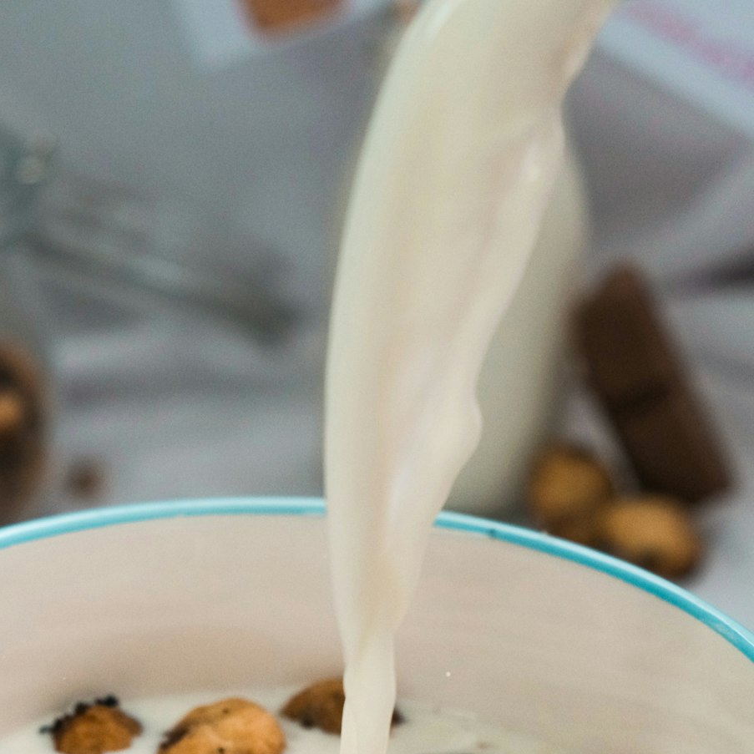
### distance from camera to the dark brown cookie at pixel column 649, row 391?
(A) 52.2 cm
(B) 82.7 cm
A

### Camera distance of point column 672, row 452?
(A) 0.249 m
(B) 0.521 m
B

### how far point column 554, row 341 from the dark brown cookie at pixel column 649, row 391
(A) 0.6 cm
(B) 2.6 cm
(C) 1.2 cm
B

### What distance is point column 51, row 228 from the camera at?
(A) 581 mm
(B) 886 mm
A

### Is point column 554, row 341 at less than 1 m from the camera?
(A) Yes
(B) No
A

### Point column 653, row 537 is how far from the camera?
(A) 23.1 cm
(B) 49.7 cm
B

